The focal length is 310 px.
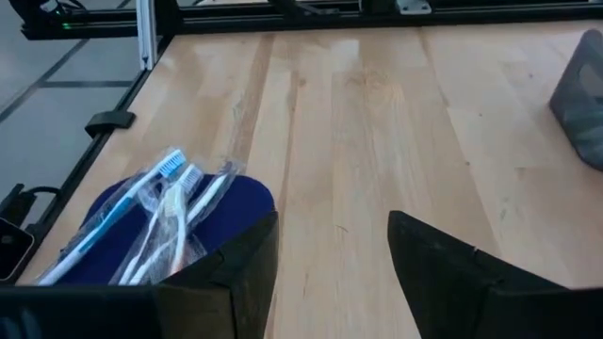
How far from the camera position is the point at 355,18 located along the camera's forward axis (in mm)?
505

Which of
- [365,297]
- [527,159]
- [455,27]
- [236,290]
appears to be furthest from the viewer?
[455,27]

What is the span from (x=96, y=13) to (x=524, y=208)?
735 millimetres

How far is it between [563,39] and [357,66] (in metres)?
0.316

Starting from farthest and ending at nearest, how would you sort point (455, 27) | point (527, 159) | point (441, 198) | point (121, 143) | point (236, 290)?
point (455, 27)
point (121, 143)
point (527, 159)
point (441, 198)
point (236, 290)

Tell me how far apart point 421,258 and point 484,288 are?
0.024 meters

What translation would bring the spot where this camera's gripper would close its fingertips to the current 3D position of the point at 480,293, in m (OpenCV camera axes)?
(0.024, 0.005, -0.050)

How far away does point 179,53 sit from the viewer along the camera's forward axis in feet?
1.641

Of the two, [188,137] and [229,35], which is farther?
[229,35]

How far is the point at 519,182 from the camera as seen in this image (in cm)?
29.8

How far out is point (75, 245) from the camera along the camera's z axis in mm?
262

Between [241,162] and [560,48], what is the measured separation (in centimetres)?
48.5

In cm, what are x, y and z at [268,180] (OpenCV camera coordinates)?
(-3.5, 1.0, 32.0)

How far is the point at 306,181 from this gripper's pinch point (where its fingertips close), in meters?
0.207

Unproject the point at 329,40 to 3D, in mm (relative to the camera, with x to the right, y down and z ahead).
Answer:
(43, -212, 495)

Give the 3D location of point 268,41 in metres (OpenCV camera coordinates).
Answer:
(-0.058, -0.215, 0.505)

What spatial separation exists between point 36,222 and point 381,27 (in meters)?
0.537

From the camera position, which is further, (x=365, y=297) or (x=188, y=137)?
(x=188, y=137)

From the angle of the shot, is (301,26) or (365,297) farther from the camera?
(301,26)

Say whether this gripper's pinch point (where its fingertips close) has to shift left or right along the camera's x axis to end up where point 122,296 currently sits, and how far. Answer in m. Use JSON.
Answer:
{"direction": "left", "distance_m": 0.031}

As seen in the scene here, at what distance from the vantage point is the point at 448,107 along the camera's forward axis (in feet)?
1.226

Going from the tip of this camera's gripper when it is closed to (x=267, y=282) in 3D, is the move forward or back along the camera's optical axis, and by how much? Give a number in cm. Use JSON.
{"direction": "back", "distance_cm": 2.4}

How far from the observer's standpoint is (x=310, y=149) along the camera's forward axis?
345 mm

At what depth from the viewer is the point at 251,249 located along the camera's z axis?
7.5cm

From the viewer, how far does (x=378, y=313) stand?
0.231m

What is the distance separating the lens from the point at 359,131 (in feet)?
1.172

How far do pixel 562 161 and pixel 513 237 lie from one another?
0.389 ft
